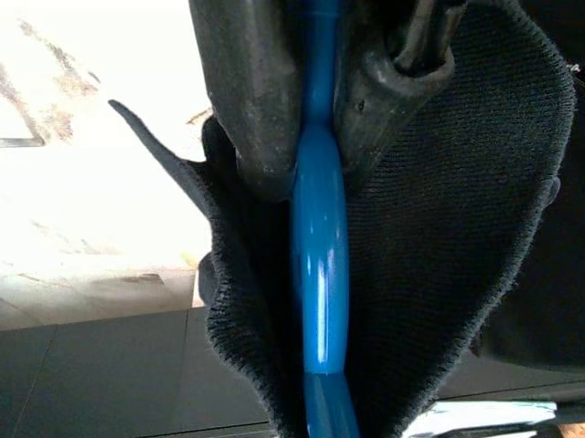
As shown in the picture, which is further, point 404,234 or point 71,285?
point 71,285

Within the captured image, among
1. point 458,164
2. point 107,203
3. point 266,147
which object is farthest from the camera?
point 107,203

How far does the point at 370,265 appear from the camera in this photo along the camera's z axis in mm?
98

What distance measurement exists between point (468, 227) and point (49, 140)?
104.5 centimetres

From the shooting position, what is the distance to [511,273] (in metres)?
0.076

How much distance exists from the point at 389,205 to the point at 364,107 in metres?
0.045

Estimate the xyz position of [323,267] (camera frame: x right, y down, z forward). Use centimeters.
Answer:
(0.5, 0.8, 6.7)

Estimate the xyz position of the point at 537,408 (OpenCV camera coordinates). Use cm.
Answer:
(60.1, 46.0, 88.1)

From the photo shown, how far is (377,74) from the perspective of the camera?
0.056 meters

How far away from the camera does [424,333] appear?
7.8 cm

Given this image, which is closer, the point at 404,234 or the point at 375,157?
the point at 375,157

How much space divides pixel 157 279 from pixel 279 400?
131.5 centimetres

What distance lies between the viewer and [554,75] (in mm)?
80

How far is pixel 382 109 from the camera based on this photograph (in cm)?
6.0

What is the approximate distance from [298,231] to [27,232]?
1.291m

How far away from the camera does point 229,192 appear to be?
8.7cm

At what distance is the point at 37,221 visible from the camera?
1.054m

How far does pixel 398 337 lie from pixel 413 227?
0.096 feet

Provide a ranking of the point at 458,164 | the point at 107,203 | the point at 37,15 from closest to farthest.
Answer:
the point at 458,164
the point at 37,15
the point at 107,203

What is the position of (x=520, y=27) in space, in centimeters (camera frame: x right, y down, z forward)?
(5.1, -4.4, 8.1)

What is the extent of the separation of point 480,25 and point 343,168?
0.050 metres

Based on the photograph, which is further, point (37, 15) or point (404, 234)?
point (37, 15)

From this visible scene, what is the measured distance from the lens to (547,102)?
8.2cm
